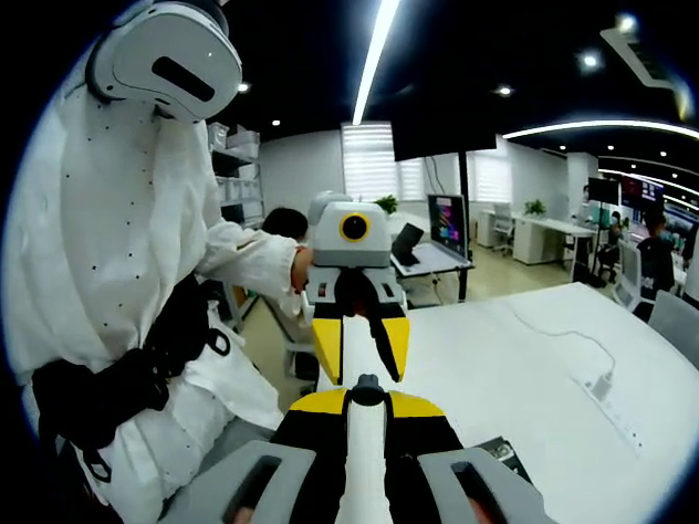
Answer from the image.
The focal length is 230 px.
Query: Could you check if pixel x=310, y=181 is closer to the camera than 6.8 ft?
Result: no
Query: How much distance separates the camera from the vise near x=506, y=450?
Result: 0.6 ft
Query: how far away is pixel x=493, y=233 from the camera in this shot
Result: 12.7 ft
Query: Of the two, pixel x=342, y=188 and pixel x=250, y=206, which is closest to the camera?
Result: pixel x=250, y=206
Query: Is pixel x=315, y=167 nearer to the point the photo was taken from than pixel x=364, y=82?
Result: no
